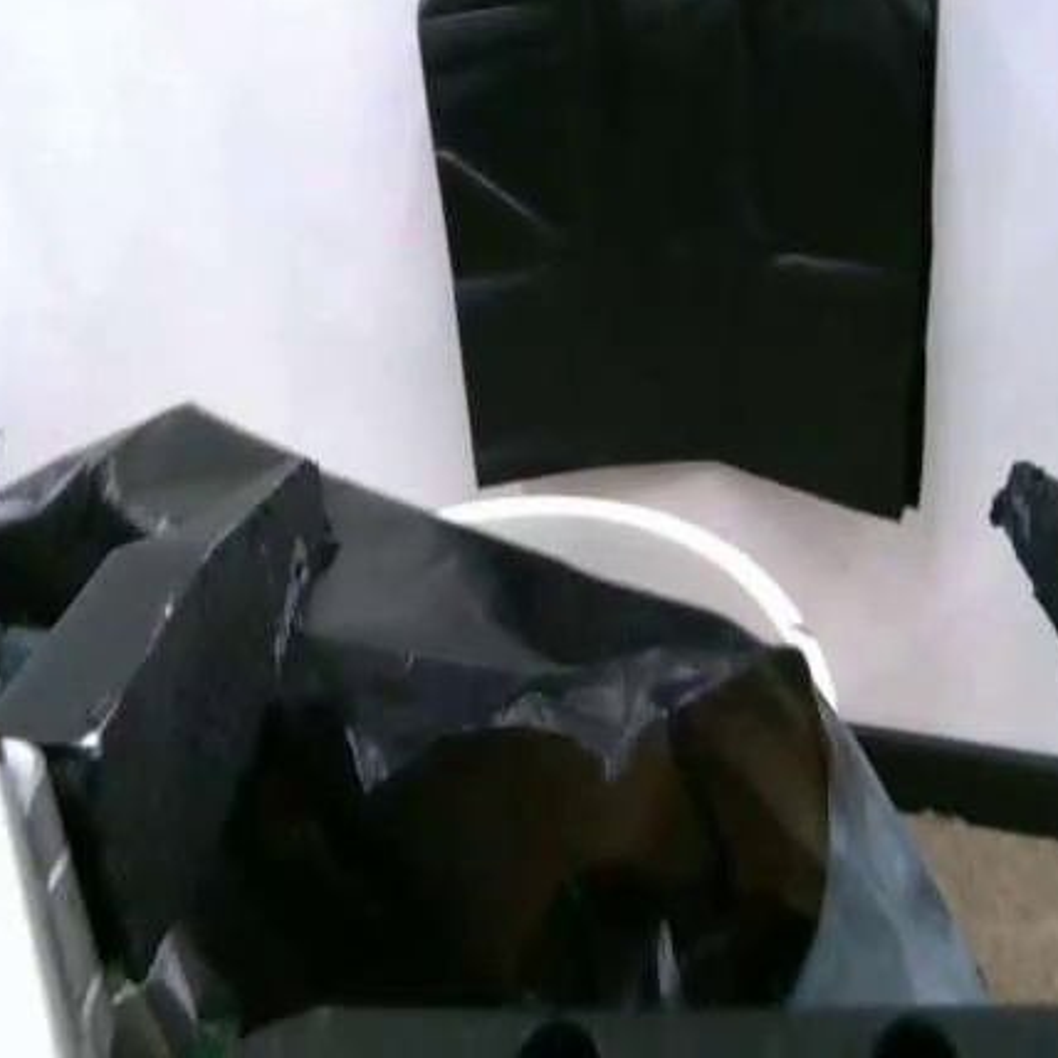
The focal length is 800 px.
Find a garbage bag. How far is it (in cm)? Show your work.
Pixel: (676, 63)
Edge pixels: (441, 180), (930, 194)
Apparent size = sqrt((930 - 441)^2 + (194 - 180)^2) = 489 px
Physical size ≈ 29.5 cm
Depth = focal length * physical size / apparent size = 800 * 29.5 / 489 = 48.3 cm
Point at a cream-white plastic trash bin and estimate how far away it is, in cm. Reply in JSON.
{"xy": [643, 550], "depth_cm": 38.9}
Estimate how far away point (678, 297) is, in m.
0.514
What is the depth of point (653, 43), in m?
0.465
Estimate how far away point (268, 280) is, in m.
0.649
